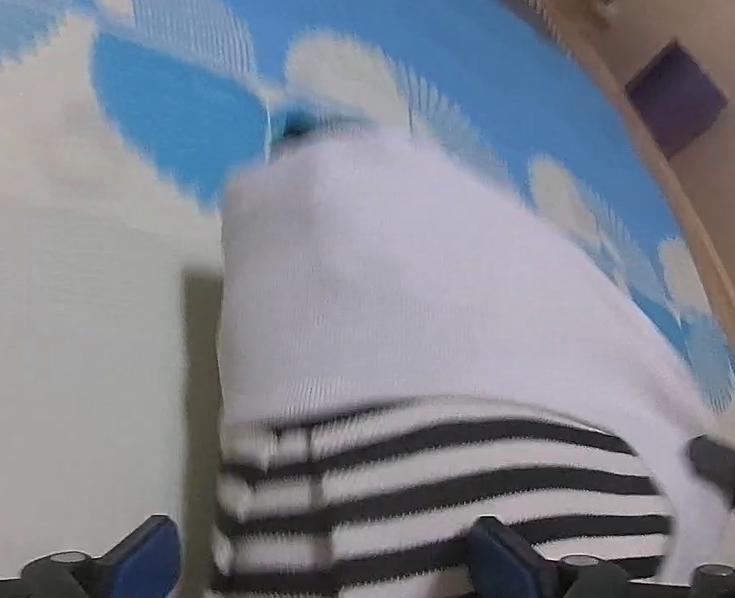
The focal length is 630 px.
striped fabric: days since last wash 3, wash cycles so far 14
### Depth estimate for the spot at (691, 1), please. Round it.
About 124 centimetres

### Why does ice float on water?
Ice is less dense than liquid water.

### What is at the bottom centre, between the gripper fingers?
Striped fabric

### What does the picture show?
A blurry close-up of white fabric and black-and-white striped fabric on a surface with a blue and white pattern, with parts of a gripper at the bottom edge.

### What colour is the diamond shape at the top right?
Dark purple

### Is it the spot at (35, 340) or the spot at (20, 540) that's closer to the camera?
The spot at (20, 540)

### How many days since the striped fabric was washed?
3 days

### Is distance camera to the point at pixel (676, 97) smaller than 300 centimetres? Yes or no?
Yes

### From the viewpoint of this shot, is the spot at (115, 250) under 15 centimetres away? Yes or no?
No

